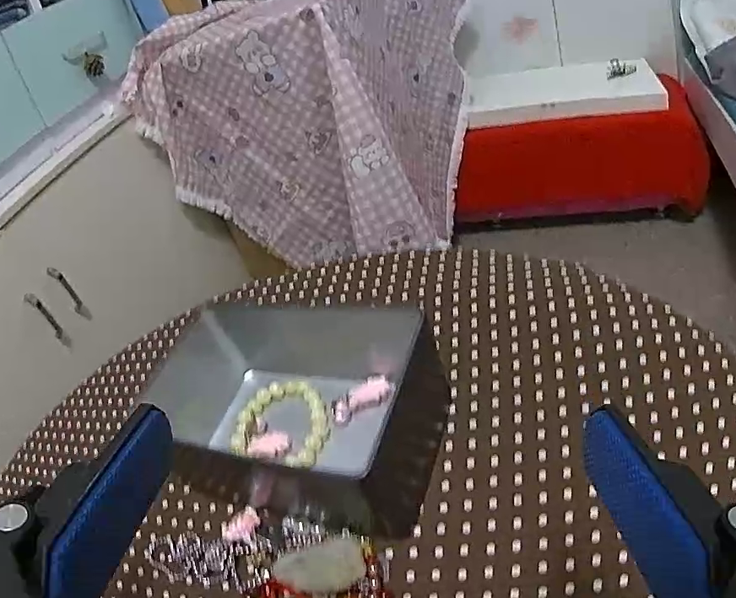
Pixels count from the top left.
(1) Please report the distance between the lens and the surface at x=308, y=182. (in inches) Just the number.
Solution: 40.9
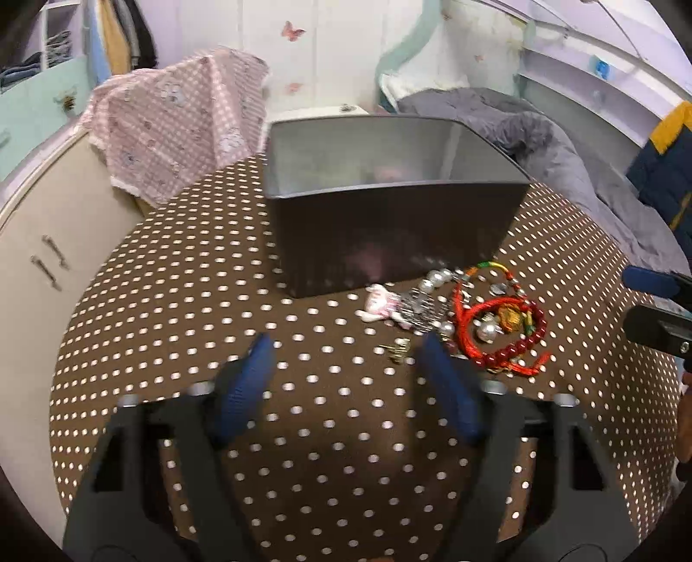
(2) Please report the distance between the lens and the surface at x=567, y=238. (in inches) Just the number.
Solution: 7.6
